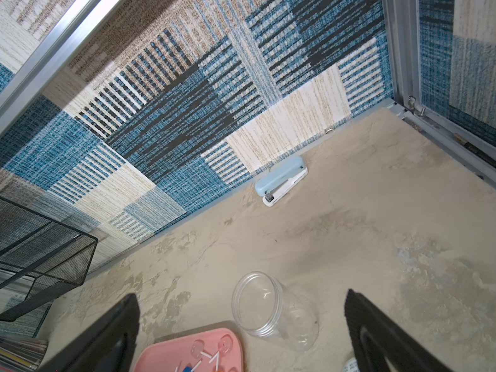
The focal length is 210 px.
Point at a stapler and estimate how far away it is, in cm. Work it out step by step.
Pixel: (286, 174)
Endpoints: (262, 196), (302, 159)
Apparent size = sqrt((302 - 262)^2 + (196 - 159)^2) = 54 px
Actual size ≈ 10.1 cm
Distance from the camera = focal length * actual size / apparent size = 210 * 10.1 / 54 = 39.3 cm
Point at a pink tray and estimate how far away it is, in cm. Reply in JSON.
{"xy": [162, 357], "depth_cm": 36.4}
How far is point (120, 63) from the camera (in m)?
0.366
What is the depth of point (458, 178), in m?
0.276
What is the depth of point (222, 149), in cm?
49.6
